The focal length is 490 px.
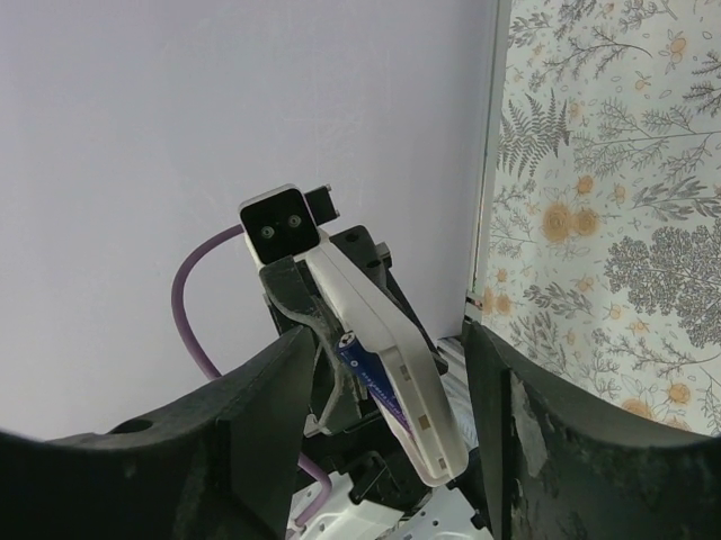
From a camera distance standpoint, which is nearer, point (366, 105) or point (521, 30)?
point (521, 30)

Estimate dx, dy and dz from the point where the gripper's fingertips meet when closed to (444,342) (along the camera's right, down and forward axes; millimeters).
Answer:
(127, 98, 632)

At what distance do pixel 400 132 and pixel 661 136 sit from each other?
345mm

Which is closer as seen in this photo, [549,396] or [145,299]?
[549,396]

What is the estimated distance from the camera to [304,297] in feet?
0.825

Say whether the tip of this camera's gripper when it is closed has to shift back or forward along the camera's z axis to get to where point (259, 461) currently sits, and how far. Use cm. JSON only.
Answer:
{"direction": "back", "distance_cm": 6.0}

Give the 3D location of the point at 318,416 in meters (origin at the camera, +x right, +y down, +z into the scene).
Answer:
(-0.020, 0.071, 0.236)

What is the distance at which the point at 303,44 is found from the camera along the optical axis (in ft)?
1.965

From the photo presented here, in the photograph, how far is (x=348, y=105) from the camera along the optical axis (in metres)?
0.638

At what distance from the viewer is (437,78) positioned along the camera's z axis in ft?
2.222

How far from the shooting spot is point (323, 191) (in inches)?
12.60

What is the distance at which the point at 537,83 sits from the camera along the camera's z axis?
54.8cm

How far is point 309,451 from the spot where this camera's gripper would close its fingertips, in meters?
0.209

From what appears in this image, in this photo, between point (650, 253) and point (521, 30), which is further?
point (521, 30)

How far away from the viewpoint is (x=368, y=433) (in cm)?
34.5

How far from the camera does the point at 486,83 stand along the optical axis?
2.227 ft

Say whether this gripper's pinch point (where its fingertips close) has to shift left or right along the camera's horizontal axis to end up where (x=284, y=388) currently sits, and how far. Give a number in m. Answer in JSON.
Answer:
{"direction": "left", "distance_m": 0.025}

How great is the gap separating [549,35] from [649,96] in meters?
0.159

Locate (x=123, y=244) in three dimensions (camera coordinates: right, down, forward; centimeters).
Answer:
(-27.3, -2.9, 57.9)

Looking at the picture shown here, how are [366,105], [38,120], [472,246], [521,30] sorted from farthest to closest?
[472,246] → [366,105] → [521,30] → [38,120]

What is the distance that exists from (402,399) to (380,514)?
27.5 centimetres

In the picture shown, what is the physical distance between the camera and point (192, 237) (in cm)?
60.6

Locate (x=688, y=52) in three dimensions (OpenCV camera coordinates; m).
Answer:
(0.272, -0.181, 0.385)

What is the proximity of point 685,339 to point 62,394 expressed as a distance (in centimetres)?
67.0

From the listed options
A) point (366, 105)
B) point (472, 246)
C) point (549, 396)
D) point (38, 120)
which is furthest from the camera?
point (472, 246)

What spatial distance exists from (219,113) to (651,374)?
53.9 centimetres

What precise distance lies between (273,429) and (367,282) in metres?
0.084
